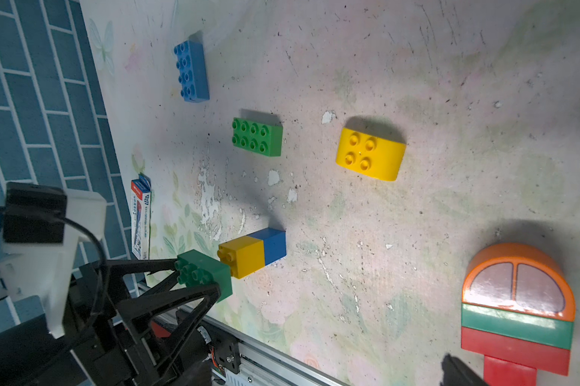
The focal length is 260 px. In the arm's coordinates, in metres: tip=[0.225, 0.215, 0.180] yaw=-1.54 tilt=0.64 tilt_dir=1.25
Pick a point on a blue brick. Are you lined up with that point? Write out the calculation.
Blue brick: at (190, 71)
Spot straight below the gripper: (428, 244)
Offset right in the picture ≈ -0.316 m
Offset up in the picture ≈ 0.172 m
Picture right, in the arm's axes = (cos(yaw), sin(yaw)) = (cos(-1.54), sin(-1.54)) = (0.031, -1.000)
Picture up, in the arm's axes = (-sin(yaw), cos(yaw)) = (1.000, 0.031)
Move = offset right × picture right + offset up × picture up = -0.316 × (0.031, -1.000) + 0.172 × (1.000, 0.031) = (0.162, 0.321) m
New position = tip + move = (0.225, 0.215) + (0.162, 0.321) = (0.387, 0.536) m
Distance to move = √(0.162² + 0.321²) = 0.360 m
Lined up (within 0.02 m)? 0.360 ≥ 0.02, so no
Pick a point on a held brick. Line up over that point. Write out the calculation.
Held brick: at (204, 274)
Spot straight below the gripper: (428, 244)
Offset right in the picture ≈ -0.167 m
Offset up in the picture ≈ -0.029 m
Picture right, in the arm's axes = (cos(yaw), sin(yaw)) = (cos(-1.54), sin(-1.54)) = (0.031, -1.000)
Picture up, in the arm's axes = (-sin(yaw), cos(yaw)) = (1.000, 0.031)
Move = offset right × picture right + offset up × picture up = -0.167 × (0.031, -1.000) + (-0.029) × (1.000, 0.031) = (-0.034, 0.166) m
New position = tip + move = (0.225, 0.215) + (-0.034, 0.166) = (0.191, 0.381) m
Distance to move = √((-0.034)² + 0.166²) = 0.169 m
Lined up before the move (within 0.02 m)? 0.169 ≥ 0.02, so no
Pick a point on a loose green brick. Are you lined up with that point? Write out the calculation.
Loose green brick: at (257, 136)
Spot straight below the gripper: (428, 244)
Offset right in the picture ≈ -0.193 m
Offset up in the picture ≈ 0.090 m
Picture right, in the arm's axes = (cos(yaw), sin(yaw)) = (cos(-1.54), sin(-1.54)) = (0.031, -1.000)
Picture up, in the arm's axes = (-sin(yaw), cos(yaw)) = (1.000, 0.031)
Move = offset right × picture right + offset up × picture up = -0.193 × (0.031, -1.000) + 0.090 × (1.000, 0.031) = (0.084, 0.196) m
New position = tip + move = (0.225, 0.215) + (0.084, 0.196) = (0.309, 0.411) m
Distance to move = √(0.084² + 0.196²) = 0.213 m
Lined up (within 0.02 m)? 0.213 ≥ 0.02, so no
